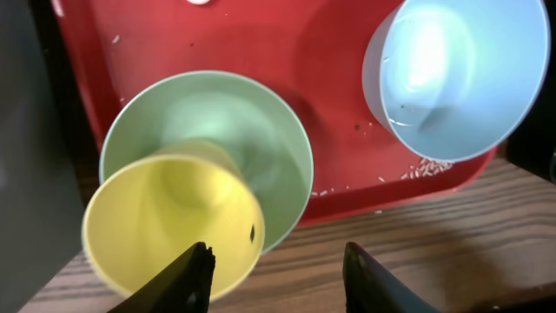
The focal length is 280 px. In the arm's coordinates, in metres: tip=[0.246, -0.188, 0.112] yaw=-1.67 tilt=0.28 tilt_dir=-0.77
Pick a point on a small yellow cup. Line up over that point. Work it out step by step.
Small yellow cup: at (174, 222)
Spot straight below the gripper: (262, 213)
Offset right in the picture ≈ -0.050 m
Offset up in the picture ≈ -0.027 m
Picture right, in the arm's axes = (cos(yaw), sin(yaw)) = (cos(-1.67), sin(-1.67)) = (-0.099, -0.995)
Picture up, in the arm's axes = (-sin(yaw), cos(yaw)) = (0.995, -0.099)
Move = offset right · picture right + offset up · picture up = -0.050 · (-0.099, -0.995) + (-0.027) · (0.995, -0.099) = (-0.022, 0.052) m
Target = tip + move = (0.246, -0.188) + (-0.022, 0.052) = (0.224, -0.136) m
Length of the move = √((-0.022)² + 0.052²) = 0.056 m
Lined up before moving (within 0.02 m)? 0.056 ≥ 0.02, so no
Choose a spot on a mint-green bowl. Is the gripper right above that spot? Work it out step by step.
Mint-green bowl: at (251, 130)
Spot straight below the gripper: (262, 213)
Offset right in the picture ≈ 0.002 m
Offset up in the picture ≈ 0.027 m
Picture right, in the arm's axes = (cos(yaw), sin(yaw)) = (cos(-1.67), sin(-1.67)) = (-0.099, -0.995)
Picture up, in the arm's axes = (-sin(yaw), cos(yaw)) = (0.995, -0.099)
Move = offset right · picture right + offset up · picture up = 0.002 · (-0.099, -0.995) + 0.027 · (0.995, -0.099) = (0.027, -0.005) m
Target = tip + move = (0.246, -0.188) + (0.027, -0.005) = (0.273, -0.193) m
Length of the move = √(0.027² + (-0.005)²) = 0.027 m
Lined up (within 0.02 m)? 0.027 ≥ 0.02, so no
